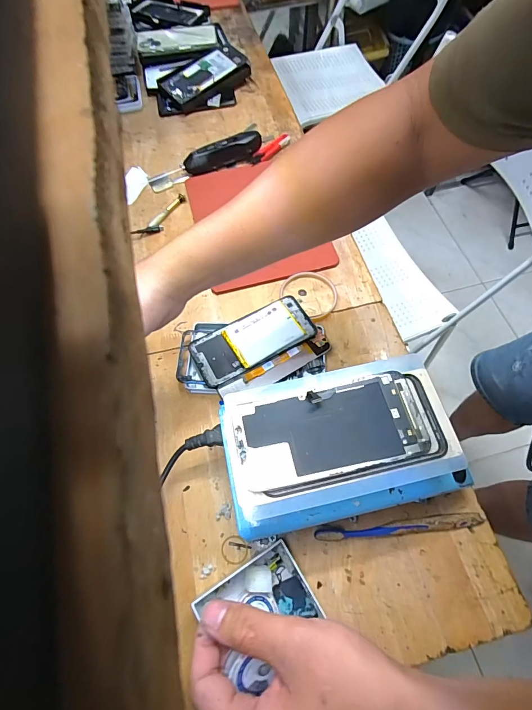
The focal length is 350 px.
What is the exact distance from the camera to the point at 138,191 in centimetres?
59.3

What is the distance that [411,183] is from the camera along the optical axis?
0.309 m

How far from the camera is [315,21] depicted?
1388 millimetres

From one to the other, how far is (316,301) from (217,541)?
0.339 meters

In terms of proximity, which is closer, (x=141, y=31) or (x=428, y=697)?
(x=428, y=697)

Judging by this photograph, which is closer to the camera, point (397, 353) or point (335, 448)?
point (335, 448)

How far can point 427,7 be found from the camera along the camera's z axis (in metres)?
1.257

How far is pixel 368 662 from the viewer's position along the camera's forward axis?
188mm

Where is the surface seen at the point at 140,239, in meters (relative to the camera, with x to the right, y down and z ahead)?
(-0.202, -0.185, 0.562)

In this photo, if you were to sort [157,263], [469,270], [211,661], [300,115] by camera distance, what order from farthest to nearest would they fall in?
[469,270] > [300,115] > [157,263] > [211,661]

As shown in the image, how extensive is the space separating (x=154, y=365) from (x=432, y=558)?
39.8 cm

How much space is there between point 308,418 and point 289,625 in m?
0.144

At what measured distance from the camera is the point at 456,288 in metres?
1.331

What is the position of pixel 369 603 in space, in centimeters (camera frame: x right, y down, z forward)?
(10.6, 25.5, 35.9)

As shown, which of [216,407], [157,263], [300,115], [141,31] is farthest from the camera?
[300,115]

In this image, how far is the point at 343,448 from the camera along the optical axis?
28.8 cm

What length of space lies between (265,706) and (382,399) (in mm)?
217

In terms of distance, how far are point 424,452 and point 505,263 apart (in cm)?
144.2

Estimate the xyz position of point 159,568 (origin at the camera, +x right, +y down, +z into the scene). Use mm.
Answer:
(-112, 225, 369)

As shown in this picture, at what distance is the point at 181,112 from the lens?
67.6cm

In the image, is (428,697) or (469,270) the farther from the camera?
(469,270)

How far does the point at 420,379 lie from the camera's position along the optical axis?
12.56 inches

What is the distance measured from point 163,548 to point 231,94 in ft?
2.644
